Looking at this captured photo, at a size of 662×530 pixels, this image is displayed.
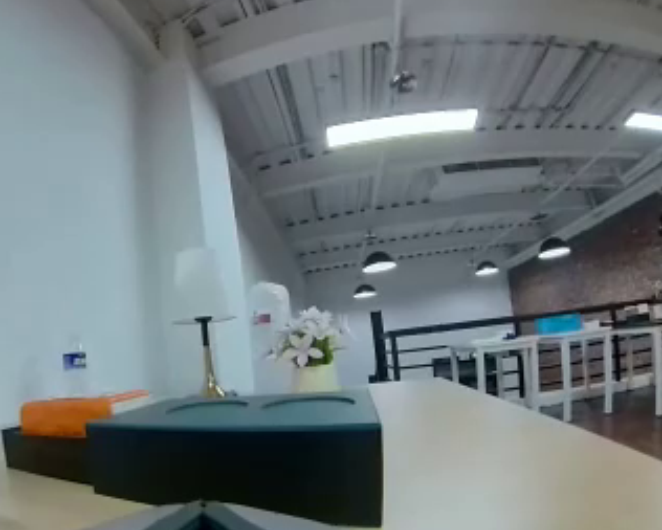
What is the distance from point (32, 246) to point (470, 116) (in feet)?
8.200

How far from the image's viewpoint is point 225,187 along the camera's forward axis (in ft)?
5.494

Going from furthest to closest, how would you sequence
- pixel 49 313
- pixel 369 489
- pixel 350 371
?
pixel 350 371
pixel 49 313
pixel 369 489

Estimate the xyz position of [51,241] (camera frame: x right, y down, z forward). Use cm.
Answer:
(-76.5, -11.5, 67.8)

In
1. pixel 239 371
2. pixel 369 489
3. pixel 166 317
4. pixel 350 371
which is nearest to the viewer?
pixel 369 489

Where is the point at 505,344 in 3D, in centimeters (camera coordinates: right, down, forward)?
(128.6, 50.4, 227.9)

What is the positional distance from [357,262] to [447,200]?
1411 millimetres

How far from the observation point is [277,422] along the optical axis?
189mm

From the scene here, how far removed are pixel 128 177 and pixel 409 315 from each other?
153.82 inches

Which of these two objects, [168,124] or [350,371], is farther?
[350,371]

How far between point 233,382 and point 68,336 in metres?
0.748

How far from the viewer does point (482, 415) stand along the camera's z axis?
1.362 feet

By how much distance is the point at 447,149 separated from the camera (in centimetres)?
325.7

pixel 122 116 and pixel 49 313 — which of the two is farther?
pixel 122 116

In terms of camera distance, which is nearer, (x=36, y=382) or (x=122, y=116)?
(x=36, y=382)

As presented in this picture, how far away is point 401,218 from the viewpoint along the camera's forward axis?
4.333 m

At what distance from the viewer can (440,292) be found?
449.5 cm

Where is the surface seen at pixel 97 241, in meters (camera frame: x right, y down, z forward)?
(-0.757, -0.118, 0.879)

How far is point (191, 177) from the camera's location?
51.97 inches

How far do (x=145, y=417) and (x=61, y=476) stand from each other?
134 mm

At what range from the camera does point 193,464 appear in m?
0.174

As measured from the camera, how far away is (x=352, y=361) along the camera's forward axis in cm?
426.5

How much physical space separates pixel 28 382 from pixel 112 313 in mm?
403
